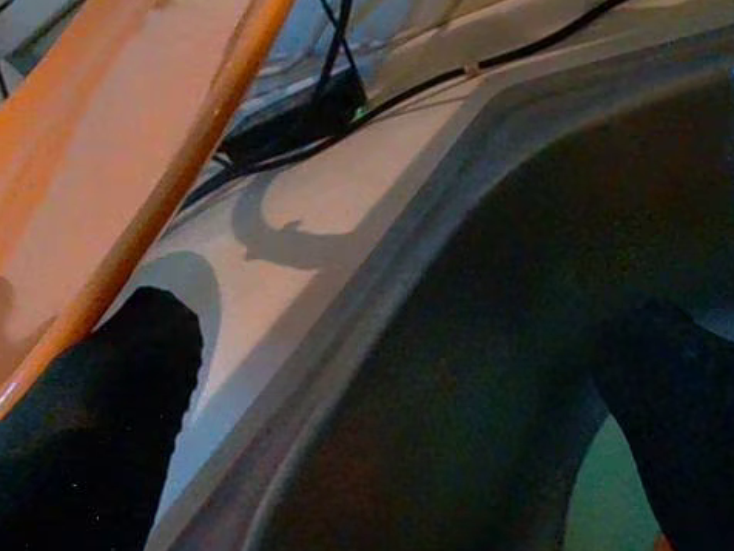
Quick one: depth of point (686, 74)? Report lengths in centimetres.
29.2

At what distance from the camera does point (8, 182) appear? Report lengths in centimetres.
22.4

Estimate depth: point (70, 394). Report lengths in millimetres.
70

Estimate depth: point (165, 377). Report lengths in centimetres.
8.1

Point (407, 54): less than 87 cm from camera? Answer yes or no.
yes

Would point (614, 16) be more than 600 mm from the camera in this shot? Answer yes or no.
no

